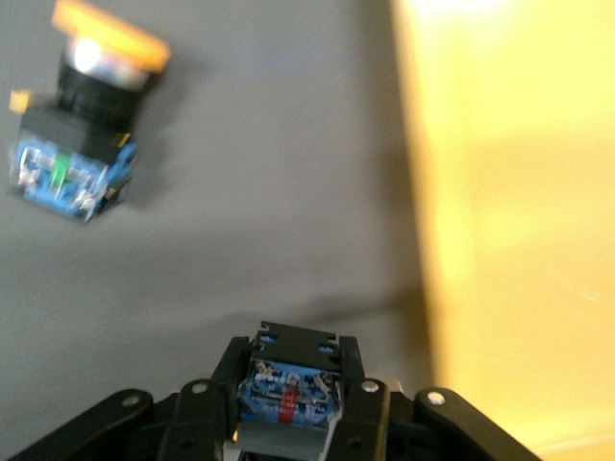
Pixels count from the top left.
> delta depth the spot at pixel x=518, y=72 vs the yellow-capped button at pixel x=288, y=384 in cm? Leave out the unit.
3.8
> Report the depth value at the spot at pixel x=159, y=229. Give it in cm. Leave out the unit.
18.4
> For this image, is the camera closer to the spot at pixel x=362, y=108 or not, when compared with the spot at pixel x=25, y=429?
Yes
